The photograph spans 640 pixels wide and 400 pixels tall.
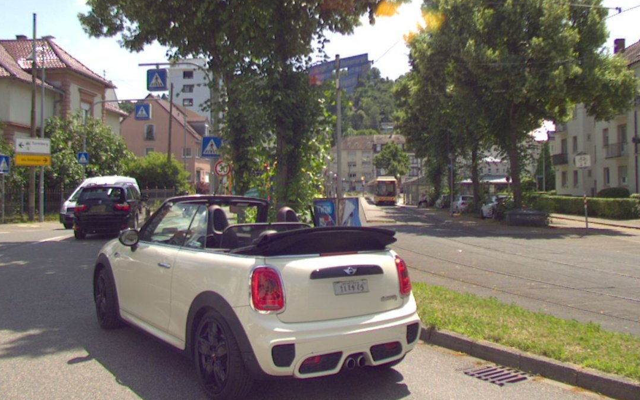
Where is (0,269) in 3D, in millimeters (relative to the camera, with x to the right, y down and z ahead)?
(-5394, 1145, 9781)

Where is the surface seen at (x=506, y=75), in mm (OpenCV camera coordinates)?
(7947, -5181, 25750)

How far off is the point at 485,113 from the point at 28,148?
22.0 meters

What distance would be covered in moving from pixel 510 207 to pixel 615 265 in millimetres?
16508

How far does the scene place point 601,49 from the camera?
2653 centimetres

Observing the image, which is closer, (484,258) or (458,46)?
(484,258)

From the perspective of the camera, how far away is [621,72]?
26.8 m

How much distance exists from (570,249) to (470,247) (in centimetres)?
261

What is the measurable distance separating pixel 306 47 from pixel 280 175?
118 inches

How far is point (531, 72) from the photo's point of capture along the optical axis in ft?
83.7

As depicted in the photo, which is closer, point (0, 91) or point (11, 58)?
point (0, 91)

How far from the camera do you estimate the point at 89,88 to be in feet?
125

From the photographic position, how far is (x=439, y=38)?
28.1 m

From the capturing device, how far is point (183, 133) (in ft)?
224

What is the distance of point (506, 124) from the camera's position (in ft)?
96.2

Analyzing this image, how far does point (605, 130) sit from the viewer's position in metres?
47.1

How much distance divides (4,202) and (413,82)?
2610 centimetres

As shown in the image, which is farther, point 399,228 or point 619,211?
point 619,211

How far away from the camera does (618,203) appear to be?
1384 inches

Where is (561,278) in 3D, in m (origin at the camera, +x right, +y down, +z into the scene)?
(4.37, 1.38, 11.24)

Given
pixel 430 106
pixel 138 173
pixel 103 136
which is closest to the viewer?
pixel 103 136

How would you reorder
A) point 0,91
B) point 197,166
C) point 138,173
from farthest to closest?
point 197,166
point 138,173
point 0,91

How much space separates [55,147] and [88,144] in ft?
6.69
